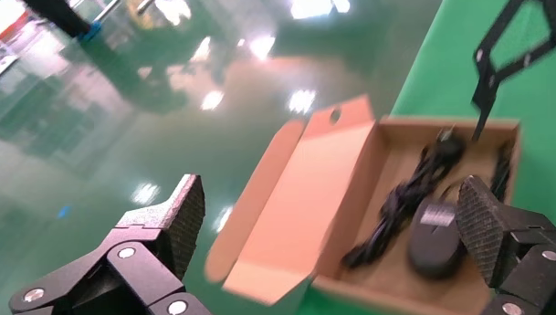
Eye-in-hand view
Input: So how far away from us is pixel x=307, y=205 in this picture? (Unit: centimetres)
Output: Roughly 54.9 cm.
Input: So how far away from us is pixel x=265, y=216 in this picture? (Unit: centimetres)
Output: Roughly 59.7 cm.
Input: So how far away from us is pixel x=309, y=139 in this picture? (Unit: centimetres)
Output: Roughly 65.1 cm.
